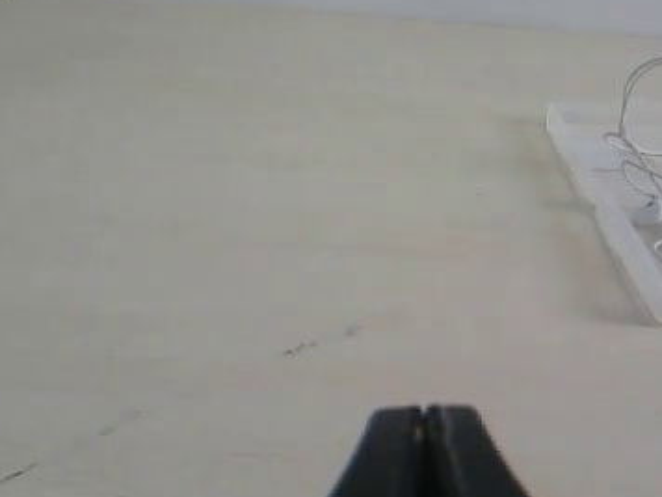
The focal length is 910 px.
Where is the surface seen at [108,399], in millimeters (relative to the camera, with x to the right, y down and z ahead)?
(-83, 57, 357)

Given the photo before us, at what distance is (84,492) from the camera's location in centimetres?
32.3

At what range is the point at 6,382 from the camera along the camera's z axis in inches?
14.29

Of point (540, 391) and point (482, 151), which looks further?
point (482, 151)

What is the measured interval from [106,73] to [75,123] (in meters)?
0.061

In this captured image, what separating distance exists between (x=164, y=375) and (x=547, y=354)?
15.8 centimetres

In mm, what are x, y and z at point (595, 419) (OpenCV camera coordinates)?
(104, 67, 355)

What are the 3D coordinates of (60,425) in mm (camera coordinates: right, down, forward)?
(-98, 64, 347)

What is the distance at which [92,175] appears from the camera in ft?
1.571

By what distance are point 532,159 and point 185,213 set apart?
0.645 ft

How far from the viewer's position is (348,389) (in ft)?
1.194

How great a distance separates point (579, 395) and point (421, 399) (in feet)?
0.212

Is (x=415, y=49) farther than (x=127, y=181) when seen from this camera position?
Yes

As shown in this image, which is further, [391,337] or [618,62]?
[618,62]

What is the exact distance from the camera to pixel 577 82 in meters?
0.593

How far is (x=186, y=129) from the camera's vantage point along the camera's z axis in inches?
20.50

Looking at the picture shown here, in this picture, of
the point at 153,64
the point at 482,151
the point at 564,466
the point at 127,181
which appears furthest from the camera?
the point at 153,64

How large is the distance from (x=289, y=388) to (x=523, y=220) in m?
0.166

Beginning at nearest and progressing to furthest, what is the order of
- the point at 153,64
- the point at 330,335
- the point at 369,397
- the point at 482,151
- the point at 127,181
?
the point at 369,397, the point at 330,335, the point at 127,181, the point at 482,151, the point at 153,64

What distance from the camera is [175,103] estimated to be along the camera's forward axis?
0.545m

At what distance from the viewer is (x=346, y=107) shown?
0.552 m

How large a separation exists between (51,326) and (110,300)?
0.086 feet

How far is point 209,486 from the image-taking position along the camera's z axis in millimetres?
326
